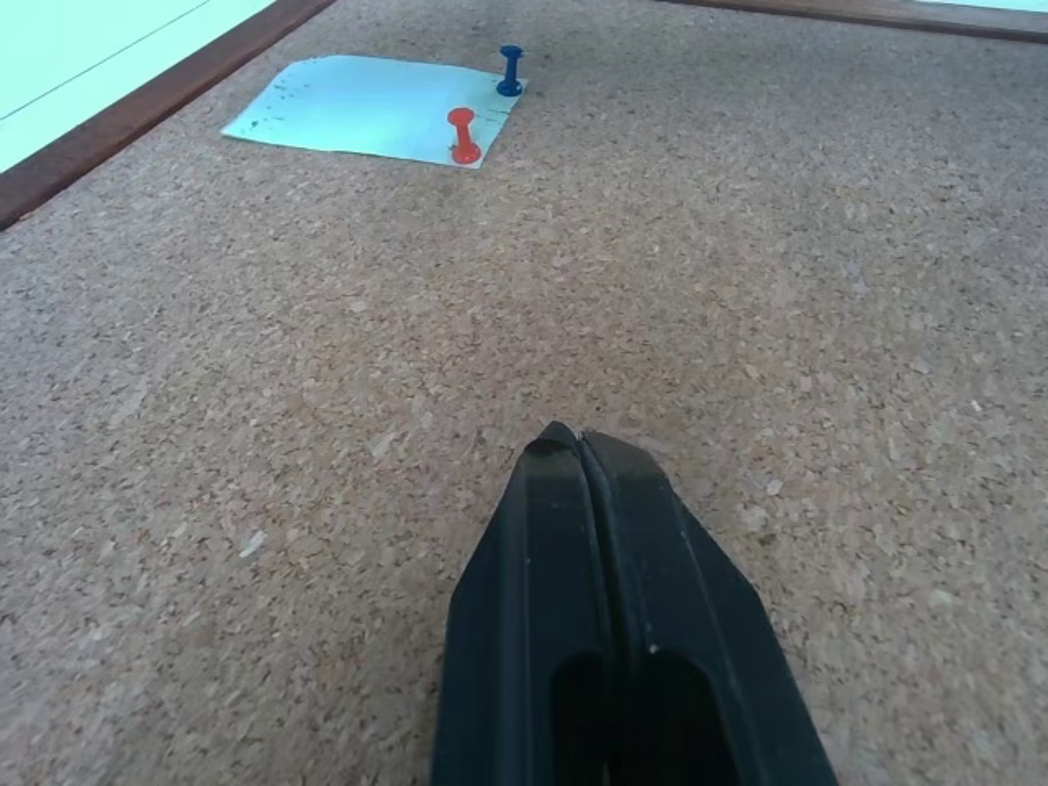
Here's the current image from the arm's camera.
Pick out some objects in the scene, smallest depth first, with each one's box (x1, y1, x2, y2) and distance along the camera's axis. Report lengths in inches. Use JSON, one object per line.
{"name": "red push pin", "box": [449, 108, 481, 165], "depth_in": 6.5}
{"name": "blue push pin", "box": [496, 44, 522, 97], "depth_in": 7.3}
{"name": "light blue paper", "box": [223, 56, 519, 169], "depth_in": 7.4}

